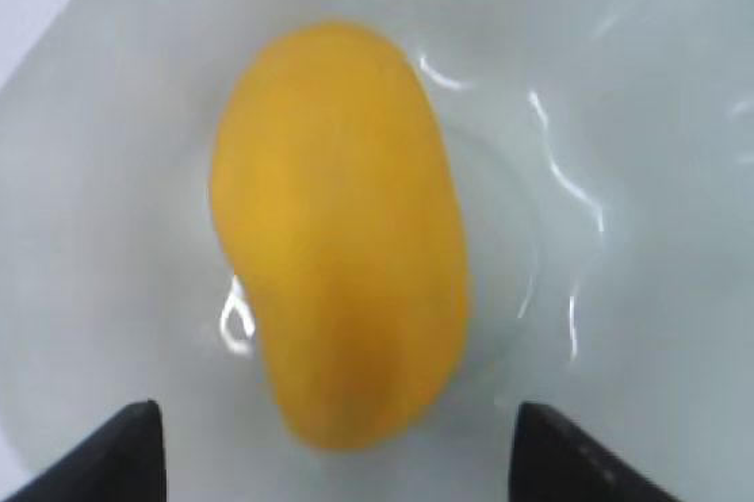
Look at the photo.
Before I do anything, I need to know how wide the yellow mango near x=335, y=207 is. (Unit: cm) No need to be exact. 6 cm.
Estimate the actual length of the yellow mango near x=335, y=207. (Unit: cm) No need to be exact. 9 cm.
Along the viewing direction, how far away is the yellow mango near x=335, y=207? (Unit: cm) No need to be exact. 14 cm.
